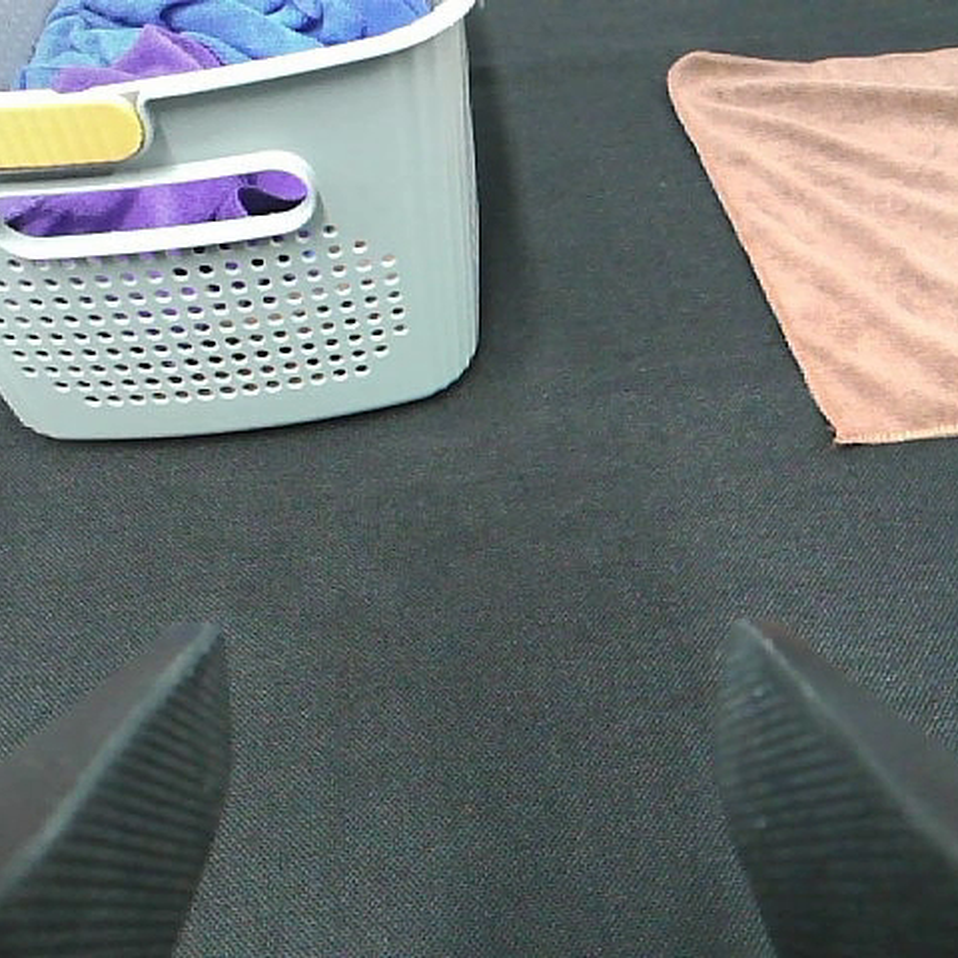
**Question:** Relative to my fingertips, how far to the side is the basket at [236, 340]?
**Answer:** I'd say 9.8 cm left.

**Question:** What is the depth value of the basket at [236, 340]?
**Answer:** Approximately 42.8 cm.

